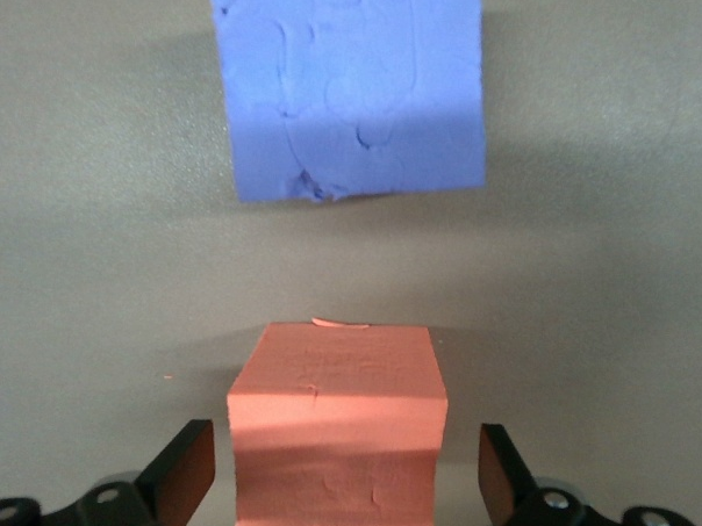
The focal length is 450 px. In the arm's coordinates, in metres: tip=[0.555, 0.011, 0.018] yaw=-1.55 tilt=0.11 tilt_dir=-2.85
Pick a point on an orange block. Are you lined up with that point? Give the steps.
Orange block: pixel (337, 437)
Going straight down, the gripper lands at: (347, 449)
Error right in the picture ≈ -0.001 m
Error up in the picture ≈ 0.026 m
Picture right, in the arm's axes = (cos(yaw), sin(yaw)) = (cos(-1.55), sin(-1.55)) = (0.021, -1.000)
Picture up, in the arm's axes = (-sin(yaw), cos(yaw)) = (1.000, 0.021)
Move = error right × picture right + error up × picture up = -0.001 × (0.021, -1.000) + 0.026 × (1.000, 0.021) = (0.026, 0.002) m
Target = tip + move = (0.555, 0.011) + (0.026, 0.002) = (0.581, 0.013) m
Length of the move = √(0.026² + 0.002²) = 0.026 m
Lined up (within 0.02 m)? 0.026 ≥ 0.02, so no
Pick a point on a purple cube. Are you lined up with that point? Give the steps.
Purple cube: pixel (349, 94)
Going straight down, the gripper lands at: (347, 449)
Error right in the picture ≈ 0.005 m
Error up in the picture ≈ 0.114 m
Picture right, in the arm's axes = (cos(yaw), sin(yaw)) = (cos(-1.55), sin(-1.55)) = (0.021, -1.000)
Picture up, in the arm's axes = (-sin(yaw), cos(yaw)) = (1.000, 0.021)
Move = error right × picture right + error up × picture up = 0.005 × (0.021, -1.000) + 0.114 × (1.000, 0.021) = (0.114, -0.003) m
Target = tip + move = (0.555, 0.011) + (0.114, -0.003) = (0.669, 0.008) m
Length of the move = √(0.114² + (-0.003)²) = 0.114 m
Lined up (within 0.02 m)? 0.114 ≥ 0.02, so no
